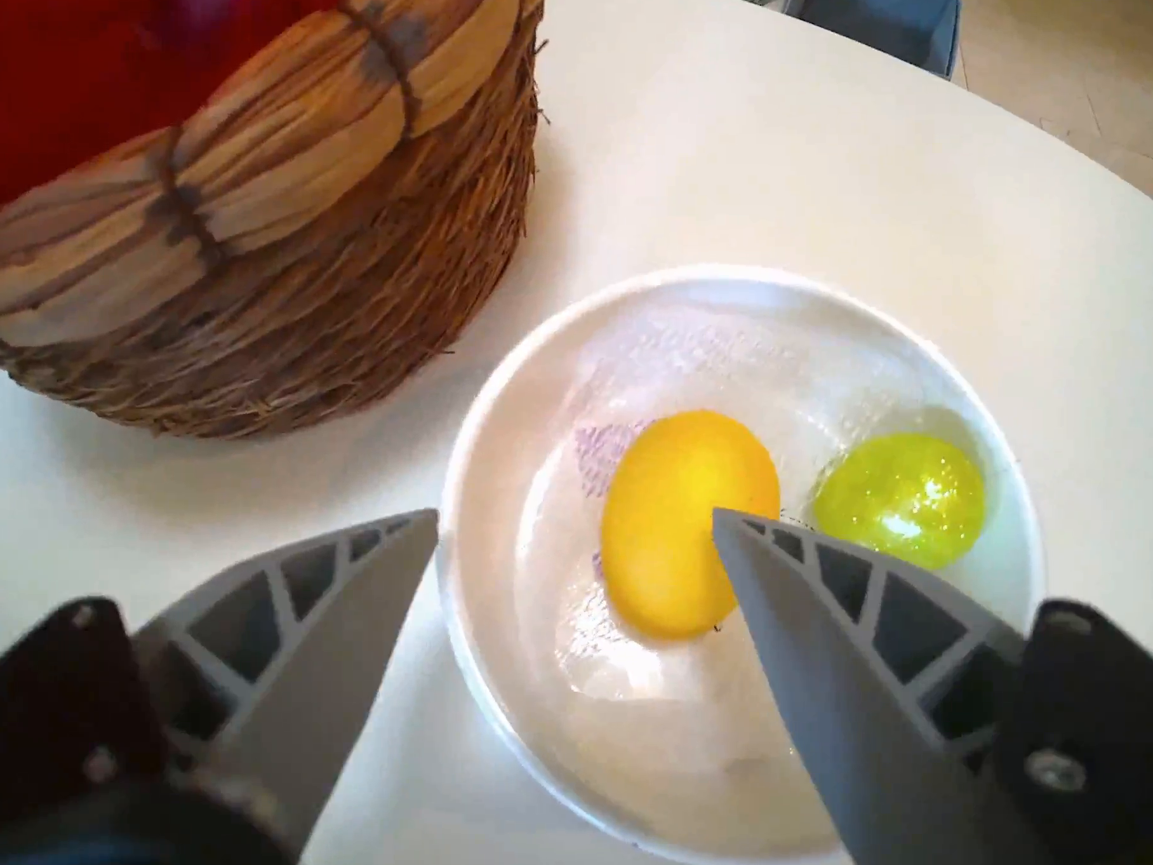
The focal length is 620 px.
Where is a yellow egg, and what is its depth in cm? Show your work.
Position in the image: (696, 463)
Endpoints: (633, 627), (731, 419)
Size in pixels = √((731 - 633)² + (627 - 419)²) = 230 px
True size ≈ 5.4 cm
Distance from the camera = focal length · true size / size in pixels = 620 · 5.4 / 230 = 14.6 cm
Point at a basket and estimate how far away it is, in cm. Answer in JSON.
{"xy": [245, 270], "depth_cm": 11.4}
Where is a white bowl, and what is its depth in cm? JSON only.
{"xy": [663, 738], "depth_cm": 14.6}
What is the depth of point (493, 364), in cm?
21.4
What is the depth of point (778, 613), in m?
0.10
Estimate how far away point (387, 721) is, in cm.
15.8
